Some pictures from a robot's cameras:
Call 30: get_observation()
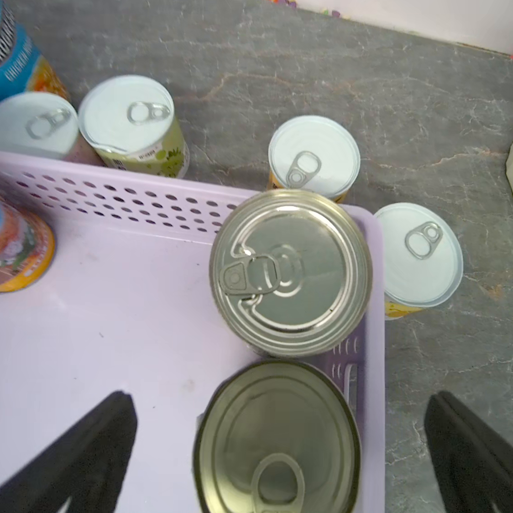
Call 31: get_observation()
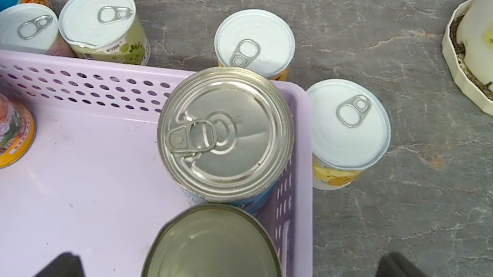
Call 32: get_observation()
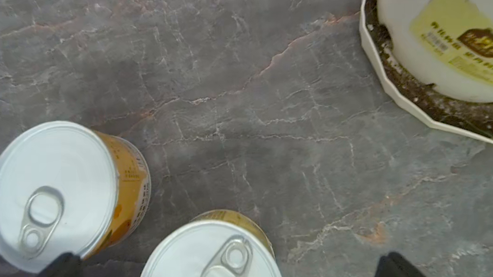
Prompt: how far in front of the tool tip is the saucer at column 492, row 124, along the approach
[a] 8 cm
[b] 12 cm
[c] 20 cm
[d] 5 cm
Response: [b] 12 cm

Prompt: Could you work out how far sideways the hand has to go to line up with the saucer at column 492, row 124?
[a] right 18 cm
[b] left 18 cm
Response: [a] right 18 cm

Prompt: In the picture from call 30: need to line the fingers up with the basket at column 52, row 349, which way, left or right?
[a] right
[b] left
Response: [b] left

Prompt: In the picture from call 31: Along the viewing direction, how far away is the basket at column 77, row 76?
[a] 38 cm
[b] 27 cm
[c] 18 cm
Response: [b] 27 cm

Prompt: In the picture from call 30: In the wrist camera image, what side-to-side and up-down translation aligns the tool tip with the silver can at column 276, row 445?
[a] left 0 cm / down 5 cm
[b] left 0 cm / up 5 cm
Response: [a] left 0 cm / down 5 cm

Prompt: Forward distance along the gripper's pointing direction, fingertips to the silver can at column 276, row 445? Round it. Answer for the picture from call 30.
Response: 2 cm

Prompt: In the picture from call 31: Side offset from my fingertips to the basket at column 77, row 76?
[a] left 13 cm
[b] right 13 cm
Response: [a] left 13 cm

